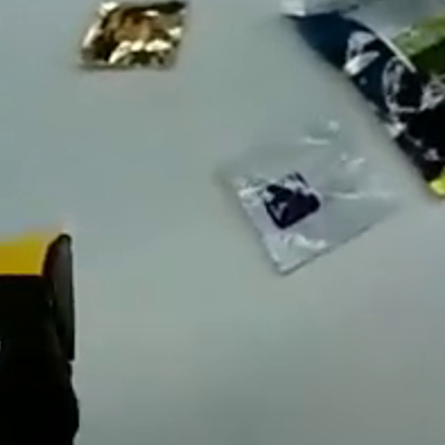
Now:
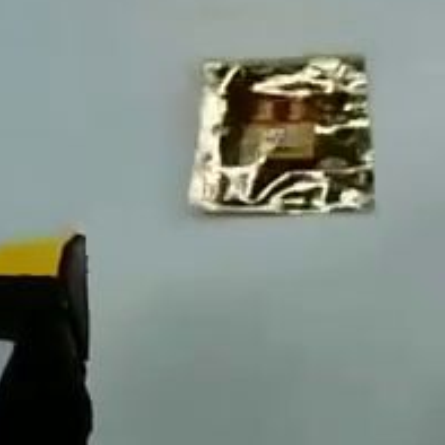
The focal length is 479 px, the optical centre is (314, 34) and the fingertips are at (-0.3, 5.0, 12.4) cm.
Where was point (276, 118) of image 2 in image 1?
[133, 25]
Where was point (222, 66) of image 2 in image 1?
[109, 3]
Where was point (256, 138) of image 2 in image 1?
[121, 35]
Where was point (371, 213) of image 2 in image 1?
[173, 68]
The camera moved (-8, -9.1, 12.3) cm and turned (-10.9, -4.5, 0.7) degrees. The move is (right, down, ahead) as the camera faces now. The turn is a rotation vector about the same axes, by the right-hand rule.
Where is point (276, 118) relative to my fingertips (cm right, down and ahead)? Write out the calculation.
Same point in image 1: (133, 25)
Lens distortion: significant, but it mostly cancels in the depth
Without the rotation = (133, 25) rotated by (10.9, 4.5, -0.7) degrees = (171, -64)
Disparity in y = -64 − 118 = -182 px
Pixels from centre = -64 − 34 = -98 px
Depth = (focal length × move down − pixels from centre × move ahead) / disparity = (479 × (-9.1) − (-98) × 12.3) / (-182) = (-4358.9 − (-1205.4)) / (-182) = -3153.5 / (-182) = 17.3 cm
Right of the camera = (x − centre x) × depth / focal length = (276 − 314) × 17.3 / 479 = -1.4 cm
Down from the camera = (y − centre y) × depth / focal length = (118 − 34) × 17.3 / 479 = 3.0 cm
From the fingertips = (right, down, depth) − fingertips = (-1.4, 3.0, 17.3) − (-0.3, 5.0, 12.4) = (-1.1, -2.0, 4.9) cm
Between the fingers? no
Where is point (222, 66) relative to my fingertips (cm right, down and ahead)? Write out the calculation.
Same point in image 1: (109, 3)
Lens distortion: significant, but it mostly cancels in the depth
Without the rotation = (109, 3) rotated by (10.9, 4.5, -0.7) degrees = (146, -86)
Disparity in y = -86 − 66 = -152 px
Pixels from centre = -86 − 34 = -120 px
Depth = (focal length × move down − pixels from centre × move ahead) / disparity = (479 × (-9.1) − (-120) × 12.3) / (-152) = (-4358.9 − (-1476)) / (-152) = -2882.9 / (-152) = 19.0 cm
Right of the camera = (x − centre x) × depth / focal length = (222 − 314) × 19.0 / 479 = -3.6 cm
Down from the camera = (y − centre y) × depth / focal length = (66 − 34) × 19.0 / 479 = 1.3 cm
From the fingertips = (right, down, depth) − fingertips = (-3.6, 1.3, 19.0) − (-0.3, 5.0, 12.4) = (-3.3, -3.7, 6.6) cm
Between the fingers? no
